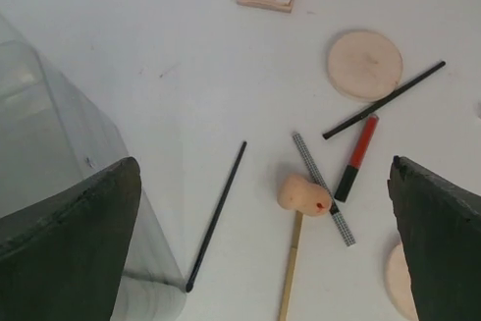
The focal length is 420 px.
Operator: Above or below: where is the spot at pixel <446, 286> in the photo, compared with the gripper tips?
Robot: below
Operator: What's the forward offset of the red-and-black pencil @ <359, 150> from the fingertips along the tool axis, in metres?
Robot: 0.181 m
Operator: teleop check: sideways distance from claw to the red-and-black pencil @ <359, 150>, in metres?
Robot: 0.101 m to the right
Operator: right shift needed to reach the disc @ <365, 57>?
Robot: yes
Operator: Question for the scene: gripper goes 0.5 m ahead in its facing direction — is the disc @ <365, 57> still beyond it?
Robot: no
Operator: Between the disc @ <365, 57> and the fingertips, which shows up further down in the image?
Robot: the fingertips
